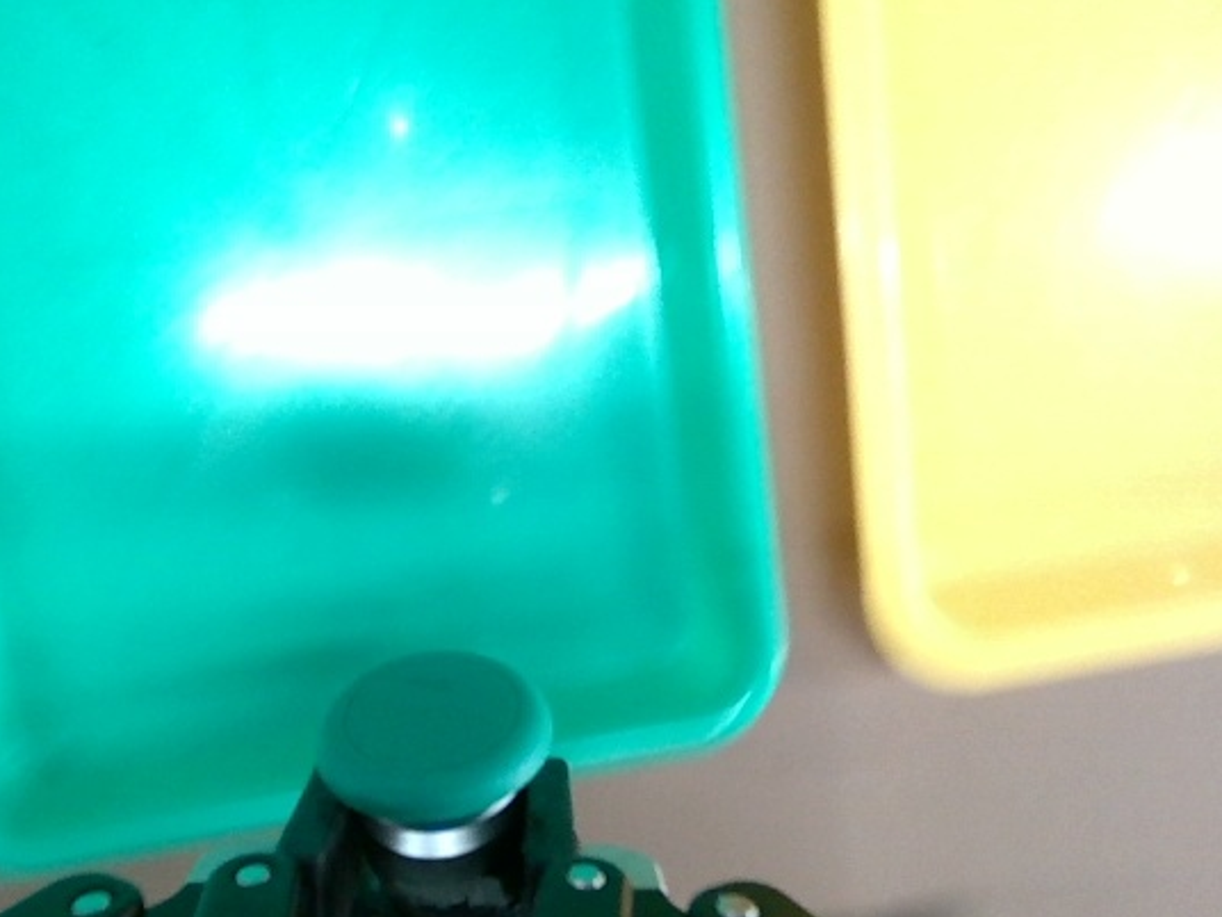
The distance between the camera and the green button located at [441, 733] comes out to fourteen centimetres.
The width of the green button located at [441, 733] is four centimetres.
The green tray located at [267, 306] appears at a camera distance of twenty-six centimetres.
